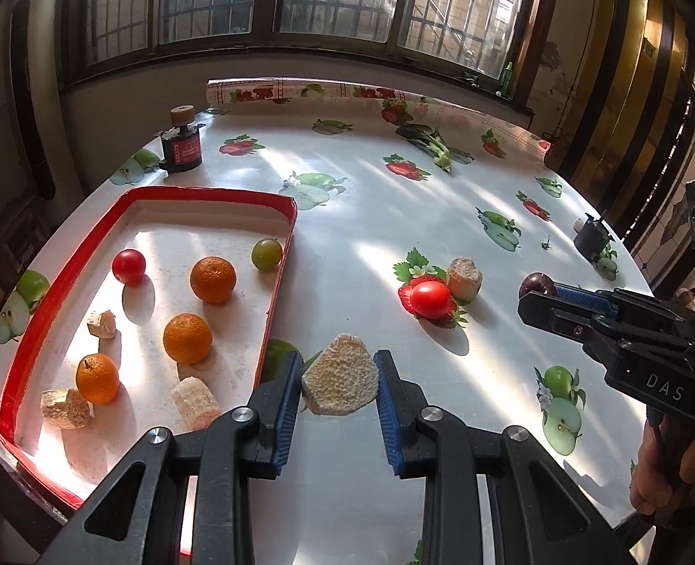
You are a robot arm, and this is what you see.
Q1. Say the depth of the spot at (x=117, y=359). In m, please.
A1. 0.163 m

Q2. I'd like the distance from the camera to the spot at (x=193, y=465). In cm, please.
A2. 6.0 cm

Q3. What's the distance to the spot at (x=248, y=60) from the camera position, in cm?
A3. 100.9 cm

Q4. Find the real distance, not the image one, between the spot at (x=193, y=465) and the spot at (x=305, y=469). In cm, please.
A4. 11.1 cm

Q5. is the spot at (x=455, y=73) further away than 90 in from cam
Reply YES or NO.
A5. NO

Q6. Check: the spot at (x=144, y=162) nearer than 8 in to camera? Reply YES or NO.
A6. NO

